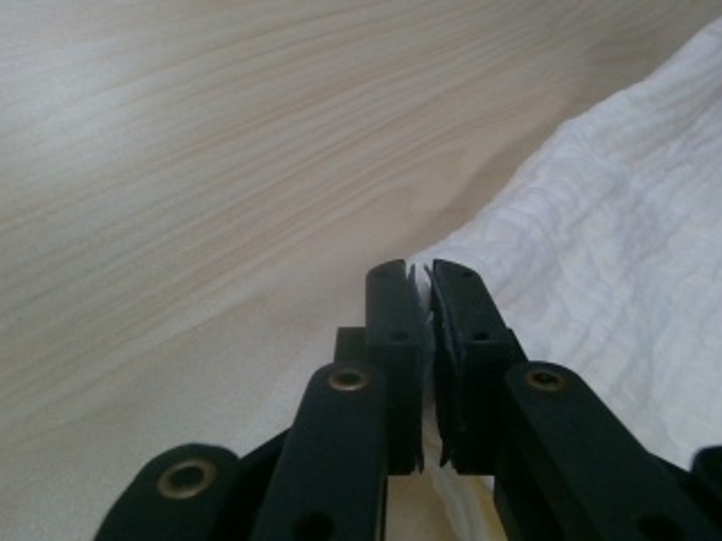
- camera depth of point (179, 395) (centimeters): 13
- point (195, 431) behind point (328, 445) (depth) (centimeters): 7
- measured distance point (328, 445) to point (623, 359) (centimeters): 13
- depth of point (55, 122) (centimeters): 18
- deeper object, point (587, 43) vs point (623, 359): point (587, 43)
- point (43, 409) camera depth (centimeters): 12
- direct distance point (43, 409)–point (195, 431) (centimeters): 4
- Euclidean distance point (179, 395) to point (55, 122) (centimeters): 12
